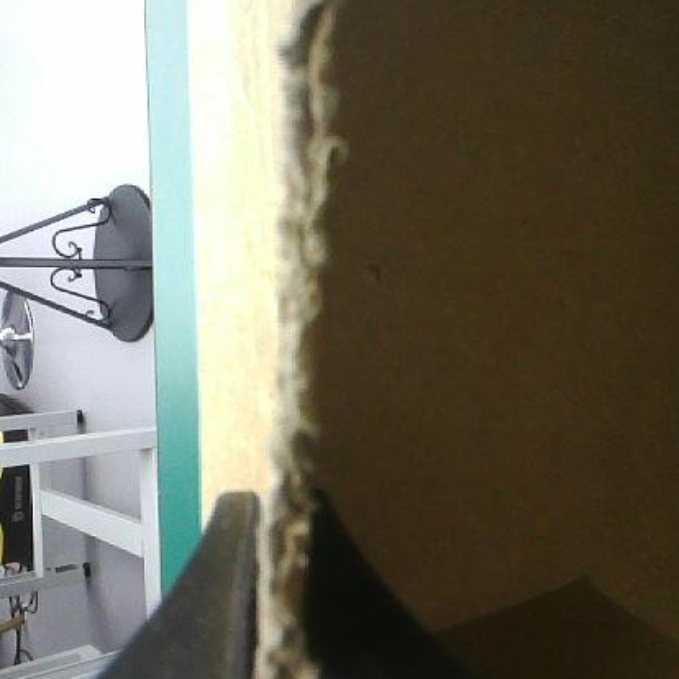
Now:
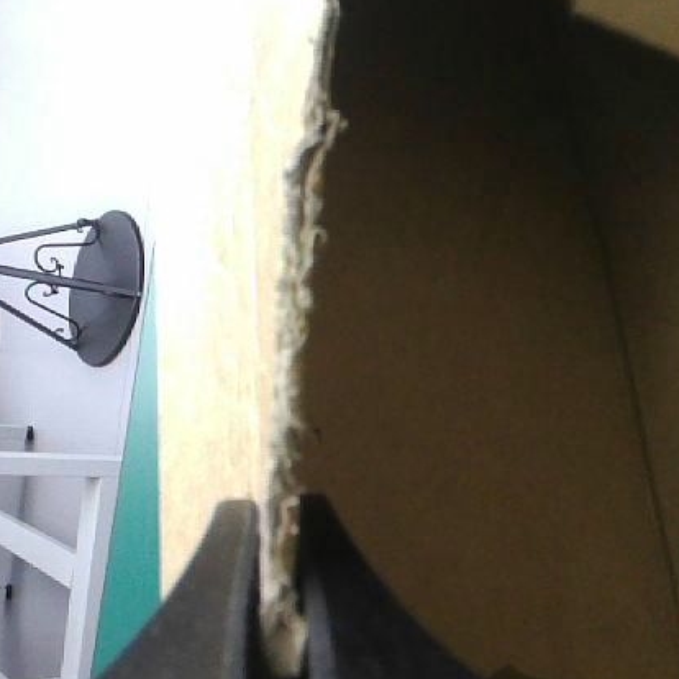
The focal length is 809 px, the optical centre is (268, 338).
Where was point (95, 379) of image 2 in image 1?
[133, 353]
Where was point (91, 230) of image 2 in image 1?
[102, 208]
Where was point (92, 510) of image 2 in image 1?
[151, 481]
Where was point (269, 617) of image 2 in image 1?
moved
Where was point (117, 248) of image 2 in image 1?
[131, 222]
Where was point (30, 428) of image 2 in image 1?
[79, 412]
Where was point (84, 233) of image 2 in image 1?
[97, 213]
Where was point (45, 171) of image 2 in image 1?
[48, 157]
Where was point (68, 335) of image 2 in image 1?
[99, 316]
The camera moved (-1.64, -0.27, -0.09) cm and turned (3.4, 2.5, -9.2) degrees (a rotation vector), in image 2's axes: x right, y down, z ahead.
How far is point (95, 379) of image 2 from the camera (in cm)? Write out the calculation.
Same point in image 1: (133, 353)
Lens distortion: small
Corrected for the turn = (133, 353) rotated by (-3.4, -2.5, 9.2) degrees = (92, 376)
Parallax in x = 92 − 95 = -3 px, too small to triangulate
Depth ≈ 266.3 cm
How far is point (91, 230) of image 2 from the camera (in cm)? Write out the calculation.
Same point in image 1: (102, 208)
Lens distortion: small
Corrected for the turn = (102, 208) rotated by (-3.4, -2.5, 9.2) degrees = (86, 228)
Parallax in x = 86 − 91 = -5 px, too small to triangulate
Depth ≈ 267.8 cm
